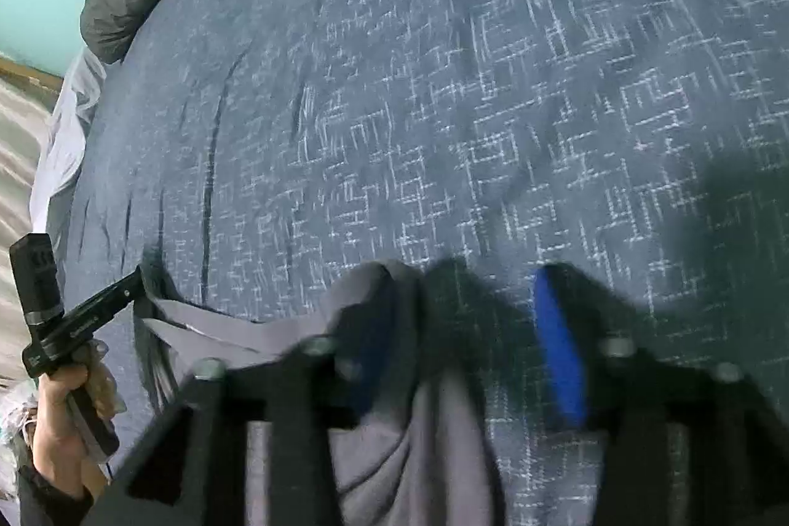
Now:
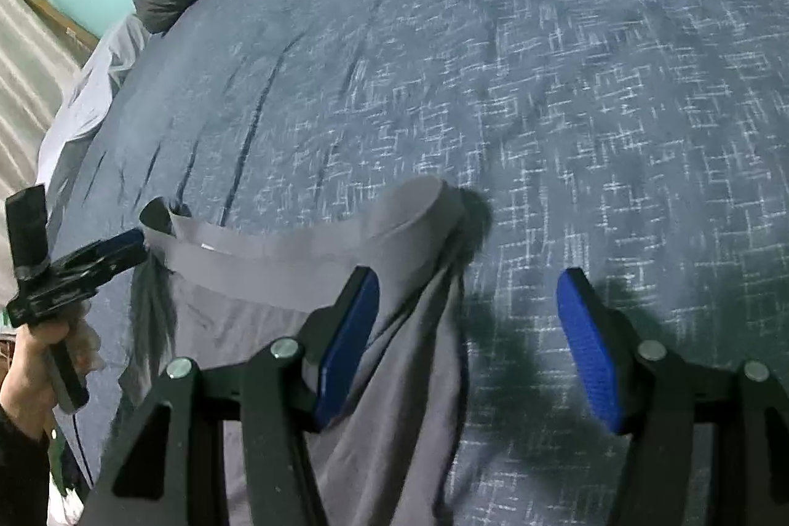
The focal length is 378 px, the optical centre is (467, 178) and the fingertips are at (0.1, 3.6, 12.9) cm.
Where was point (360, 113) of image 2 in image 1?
[317, 164]
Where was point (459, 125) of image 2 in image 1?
[441, 180]
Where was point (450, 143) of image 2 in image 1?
[434, 207]
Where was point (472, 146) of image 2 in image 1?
[465, 214]
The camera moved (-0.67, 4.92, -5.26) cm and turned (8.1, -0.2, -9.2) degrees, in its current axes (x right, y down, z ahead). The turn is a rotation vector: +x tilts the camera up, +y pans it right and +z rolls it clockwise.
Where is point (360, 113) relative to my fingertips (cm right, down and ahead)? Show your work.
Match in image 1: (317, 164)
Lens distortion: small
Corrected for the turn = (317, 164) rotated by (-8.1, 0.2, 9.2) degrees = (318, 194)
Shift in y = 194 - 113 = 81 px
Pixels from centre = 194 - 178 = 16 px
Depth = (focal length * move down - pixels from centre * move ahead) / shift = (378 * 4.92 - 16 * (-5.26)) / 81 = (1859.76 - (-84.16)) / 81 = 1943.92 / 81 = 24.0 cm
Right of the camera ~ -7.1 cm
Down from the camera ~ -4.3 cm
Offset = (right, down, depth) - fingertips = (-7.1, -4.3, 24.0) - (0.1, 3.6, 12.9) = (-7.2, -7.9, 11.1) cm
If I closed now, would that point be between the fingertips? no
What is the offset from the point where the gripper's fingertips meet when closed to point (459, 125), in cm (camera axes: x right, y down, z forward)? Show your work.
Match in image 1: (441, 180)
Lens distortion: small
Corrected for the turn = (441, 180) rotated by (-8.1, 0.2, 9.2) degrees = (438, 229)
Shift in y = 229 - 125 = 104 px
Pixels from centre = 229 - 178 = 51 px
Depth = (focal length * move down - pixels from centre * move ahead) / shift = (378 * 4.92 - 51 * (-5.26)) / 104 = (1859.76 - (-268.26)) / 104 = 2128.02 / 104 = 20.5 cm
Right of the camera = (x - centre x) * depth / focal length = (459 - 467) * 20.5 / 378 = -0.4 cm
Down from the camera = (y - centre y) * depth / focal length = (125 - 178) * 20.5 / 378 = -2.9 cm
Offset = (right, down, depth) - fingertips = (-0.4, -2.9, 20.5) - (0.1, 3.6, 12.9) = (-0.5, -6.5, 7.6) cm
If I closed now, would that point be between the fingertips? no
